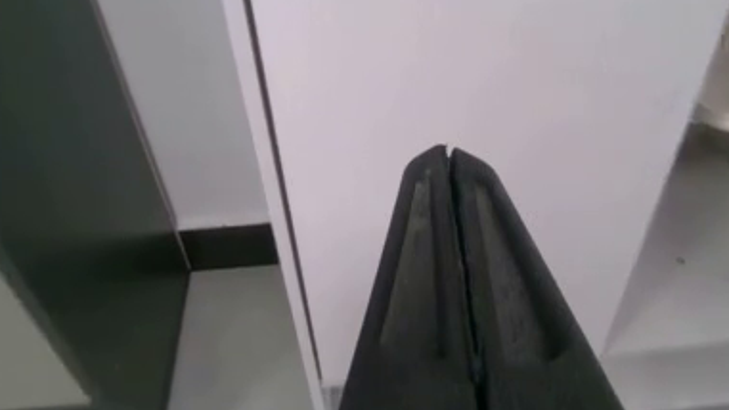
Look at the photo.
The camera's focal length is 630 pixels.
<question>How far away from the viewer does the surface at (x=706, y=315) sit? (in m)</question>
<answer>0.561 m.</answer>
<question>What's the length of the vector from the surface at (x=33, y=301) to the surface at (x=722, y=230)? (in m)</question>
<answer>0.623 m.</answer>
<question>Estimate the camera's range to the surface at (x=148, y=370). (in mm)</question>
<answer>638 mm.</answer>
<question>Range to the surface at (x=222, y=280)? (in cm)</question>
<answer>78.8 cm.</answer>
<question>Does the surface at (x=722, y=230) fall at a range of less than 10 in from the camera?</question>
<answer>No.</answer>
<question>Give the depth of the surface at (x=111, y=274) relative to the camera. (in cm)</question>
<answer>56.9 cm.</answer>
